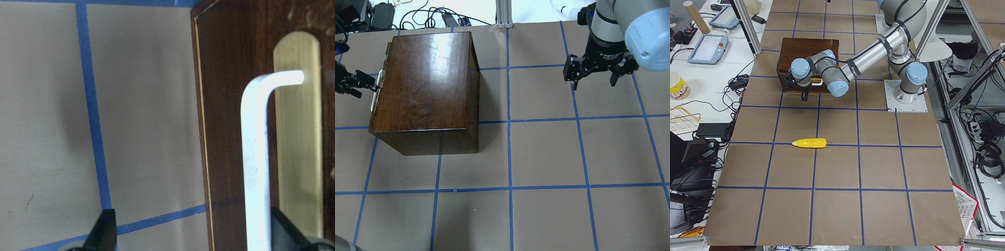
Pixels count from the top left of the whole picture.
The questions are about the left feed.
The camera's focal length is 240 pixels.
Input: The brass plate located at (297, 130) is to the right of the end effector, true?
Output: yes
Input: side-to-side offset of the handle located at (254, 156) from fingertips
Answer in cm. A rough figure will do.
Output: right by 4 cm
